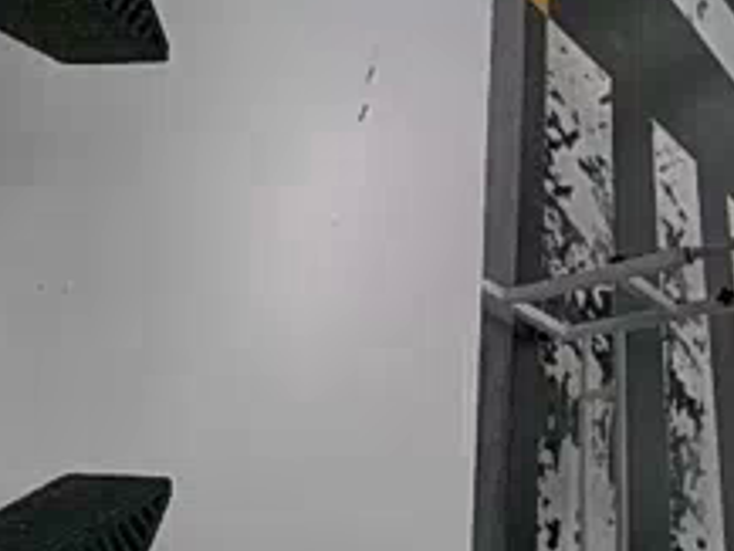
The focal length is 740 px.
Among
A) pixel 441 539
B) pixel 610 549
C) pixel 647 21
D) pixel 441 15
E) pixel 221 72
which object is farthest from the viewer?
pixel 647 21

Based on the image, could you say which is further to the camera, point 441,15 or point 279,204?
point 441,15

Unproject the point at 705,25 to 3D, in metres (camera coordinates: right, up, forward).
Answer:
(1.713, 1.270, 3.544)

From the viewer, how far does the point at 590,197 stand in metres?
2.31

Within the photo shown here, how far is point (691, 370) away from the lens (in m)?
2.58

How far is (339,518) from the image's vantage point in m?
0.45

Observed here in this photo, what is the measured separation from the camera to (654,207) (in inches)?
103.38

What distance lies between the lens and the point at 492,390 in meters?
1.76

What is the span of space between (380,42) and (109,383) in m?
0.34

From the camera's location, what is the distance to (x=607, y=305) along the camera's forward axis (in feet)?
7.38

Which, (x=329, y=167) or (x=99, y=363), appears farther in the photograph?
(x=329, y=167)

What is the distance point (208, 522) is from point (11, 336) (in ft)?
0.44

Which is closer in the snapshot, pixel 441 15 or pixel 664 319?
pixel 441 15

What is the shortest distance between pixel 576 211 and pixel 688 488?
3.320ft

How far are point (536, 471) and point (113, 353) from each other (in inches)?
63.08

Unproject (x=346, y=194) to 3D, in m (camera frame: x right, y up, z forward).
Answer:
(-0.013, 0.056, 0.509)

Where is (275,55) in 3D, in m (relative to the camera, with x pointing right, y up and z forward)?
(-0.059, 0.145, 0.491)

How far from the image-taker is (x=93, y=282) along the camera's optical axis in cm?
37.5

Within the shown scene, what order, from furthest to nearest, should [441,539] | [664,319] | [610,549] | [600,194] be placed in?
[600,194] → [610,549] → [664,319] → [441,539]

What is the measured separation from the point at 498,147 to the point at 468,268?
58.89 inches

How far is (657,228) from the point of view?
2620 mm

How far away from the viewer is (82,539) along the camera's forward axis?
0.15m

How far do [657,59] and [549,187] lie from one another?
1270 mm
